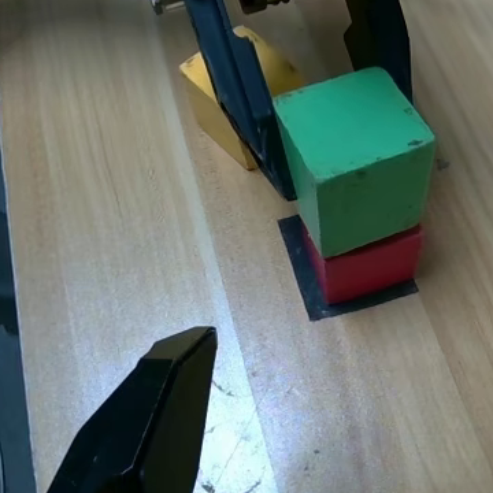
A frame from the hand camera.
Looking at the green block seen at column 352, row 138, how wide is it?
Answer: 4.8 cm
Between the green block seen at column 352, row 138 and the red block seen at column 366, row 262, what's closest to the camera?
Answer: the green block
